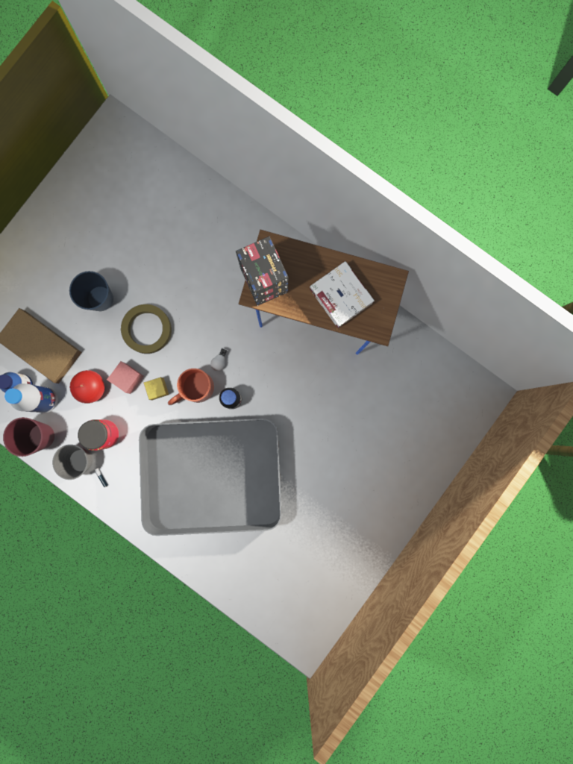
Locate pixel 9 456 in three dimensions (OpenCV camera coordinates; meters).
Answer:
(-0.867, 0.232, 2.138)

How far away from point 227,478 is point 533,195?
1.415 meters

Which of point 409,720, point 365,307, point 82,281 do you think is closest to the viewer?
point 365,307

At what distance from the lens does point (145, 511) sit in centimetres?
146.2

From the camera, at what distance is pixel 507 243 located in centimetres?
219.0

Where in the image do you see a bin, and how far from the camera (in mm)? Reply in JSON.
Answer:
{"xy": [210, 477], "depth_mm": 1506}

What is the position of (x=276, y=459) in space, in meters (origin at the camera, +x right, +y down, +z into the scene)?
(-0.022, 0.172, 1.509)

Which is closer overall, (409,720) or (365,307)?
(365,307)

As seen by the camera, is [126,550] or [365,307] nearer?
[365,307]

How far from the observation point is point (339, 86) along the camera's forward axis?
7.294ft

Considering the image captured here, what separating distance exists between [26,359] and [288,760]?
145.3cm

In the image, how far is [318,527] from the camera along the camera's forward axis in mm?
1503

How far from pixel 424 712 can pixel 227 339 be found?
4.454 ft

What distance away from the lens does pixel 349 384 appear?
1524 mm

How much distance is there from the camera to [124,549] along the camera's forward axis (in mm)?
2120

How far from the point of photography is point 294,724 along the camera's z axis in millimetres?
2086

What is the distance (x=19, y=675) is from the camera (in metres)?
2.093

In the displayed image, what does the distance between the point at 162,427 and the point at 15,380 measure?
0.322 metres
